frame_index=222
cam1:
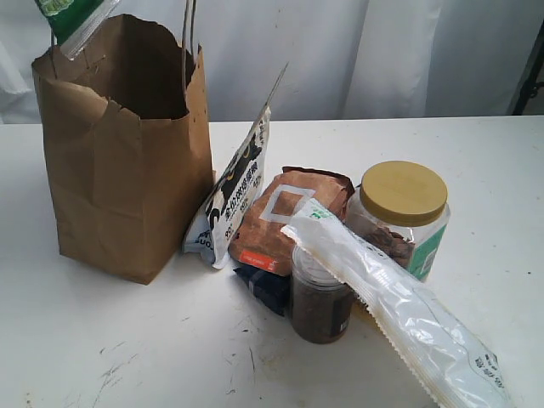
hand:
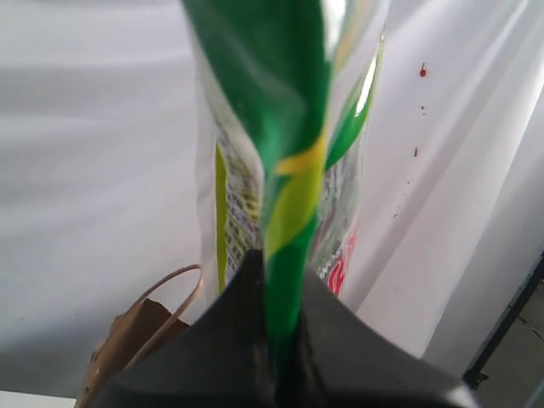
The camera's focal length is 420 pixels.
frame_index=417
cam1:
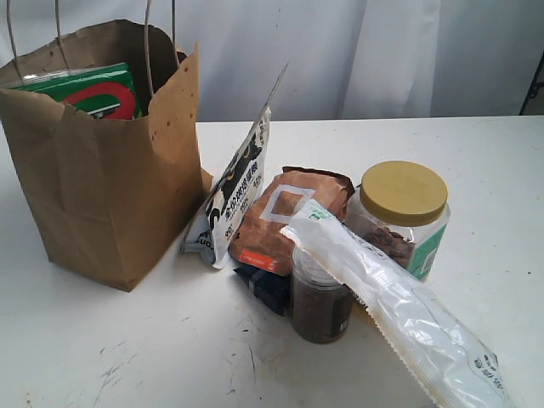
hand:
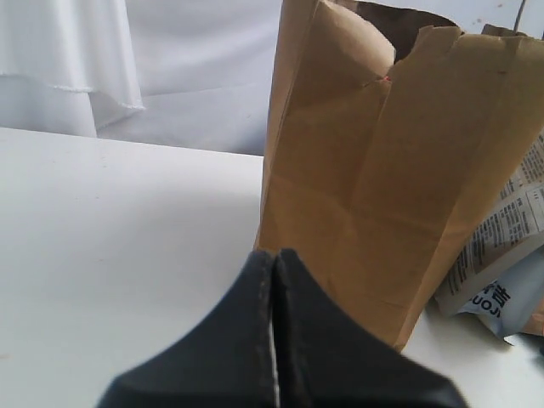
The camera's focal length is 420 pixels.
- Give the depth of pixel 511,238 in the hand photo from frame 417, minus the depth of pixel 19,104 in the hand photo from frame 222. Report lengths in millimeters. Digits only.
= -174
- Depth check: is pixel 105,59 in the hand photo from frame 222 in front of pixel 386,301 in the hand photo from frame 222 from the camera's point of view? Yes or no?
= yes
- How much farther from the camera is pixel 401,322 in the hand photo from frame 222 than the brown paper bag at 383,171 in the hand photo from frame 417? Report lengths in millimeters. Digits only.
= 487
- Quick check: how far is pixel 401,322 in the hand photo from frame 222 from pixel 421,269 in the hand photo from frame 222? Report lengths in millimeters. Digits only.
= 114
